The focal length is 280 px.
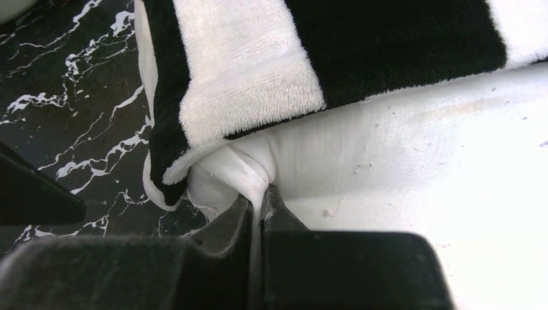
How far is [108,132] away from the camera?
29.6 centimetres

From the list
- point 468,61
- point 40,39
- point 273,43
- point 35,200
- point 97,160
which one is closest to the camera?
point 468,61

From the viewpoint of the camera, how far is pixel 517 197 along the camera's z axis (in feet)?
0.586

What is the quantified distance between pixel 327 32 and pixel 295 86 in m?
0.026

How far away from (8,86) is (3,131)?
58 millimetres

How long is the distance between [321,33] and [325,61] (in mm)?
14

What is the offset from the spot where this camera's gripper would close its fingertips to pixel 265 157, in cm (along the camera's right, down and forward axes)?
(0.3, -1.8, 0.3)

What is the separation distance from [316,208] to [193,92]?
0.341 feet

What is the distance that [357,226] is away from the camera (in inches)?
7.13

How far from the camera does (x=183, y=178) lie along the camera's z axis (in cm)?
14.9

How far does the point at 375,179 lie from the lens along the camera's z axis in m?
0.179

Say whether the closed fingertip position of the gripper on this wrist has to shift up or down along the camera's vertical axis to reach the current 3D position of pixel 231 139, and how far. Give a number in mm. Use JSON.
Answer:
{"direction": "up", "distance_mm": 25}

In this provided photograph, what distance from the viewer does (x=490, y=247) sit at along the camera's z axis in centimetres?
18.4

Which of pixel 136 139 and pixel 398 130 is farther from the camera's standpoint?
pixel 136 139

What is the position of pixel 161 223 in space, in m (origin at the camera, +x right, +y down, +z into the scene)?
(-0.107, 0.062, 0.265)

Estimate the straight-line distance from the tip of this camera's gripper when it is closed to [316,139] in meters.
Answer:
0.045

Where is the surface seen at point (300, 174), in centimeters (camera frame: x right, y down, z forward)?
(1.6, 1.0, 16.9)

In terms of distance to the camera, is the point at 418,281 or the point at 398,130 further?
the point at 398,130

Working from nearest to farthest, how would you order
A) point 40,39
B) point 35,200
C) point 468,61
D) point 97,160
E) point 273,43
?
point 468,61
point 273,43
point 35,200
point 97,160
point 40,39

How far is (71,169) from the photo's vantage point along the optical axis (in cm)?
28.5

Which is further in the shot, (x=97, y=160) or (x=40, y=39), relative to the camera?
(x=40, y=39)

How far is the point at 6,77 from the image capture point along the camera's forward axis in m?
0.322

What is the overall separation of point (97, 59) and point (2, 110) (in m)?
0.116

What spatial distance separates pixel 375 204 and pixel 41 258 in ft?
0.586

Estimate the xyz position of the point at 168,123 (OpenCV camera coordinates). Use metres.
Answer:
(-0.048, -0.016, 0.128)

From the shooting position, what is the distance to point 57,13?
35.1cm

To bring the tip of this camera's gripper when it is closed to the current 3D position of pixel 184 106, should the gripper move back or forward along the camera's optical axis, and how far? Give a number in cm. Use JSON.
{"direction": "back", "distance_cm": 2.4}
